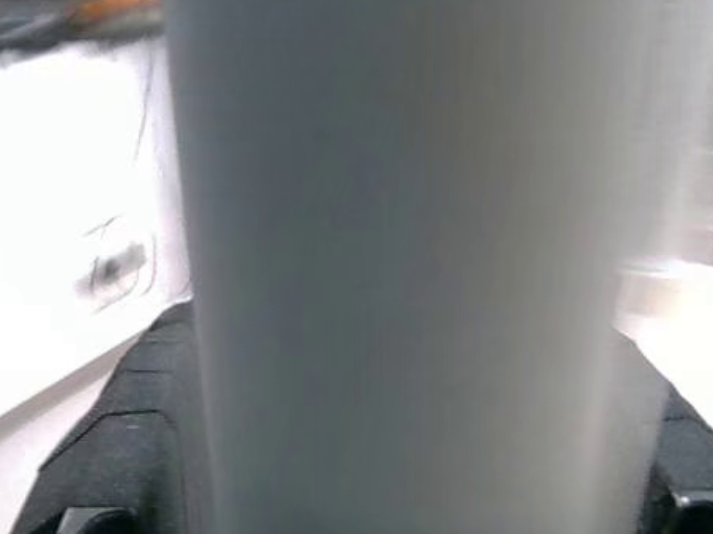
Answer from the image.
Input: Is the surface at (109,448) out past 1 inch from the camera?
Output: yes
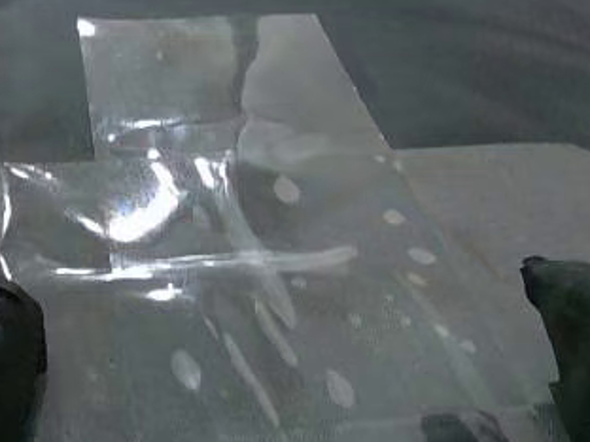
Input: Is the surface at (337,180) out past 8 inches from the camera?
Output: no
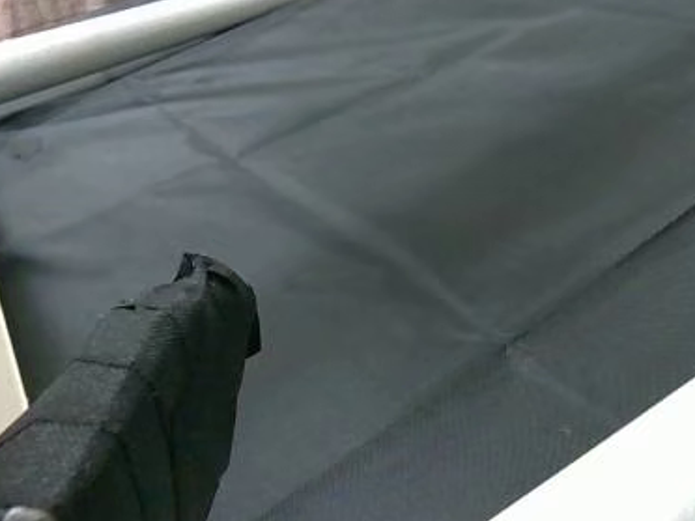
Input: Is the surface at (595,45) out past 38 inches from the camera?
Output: no
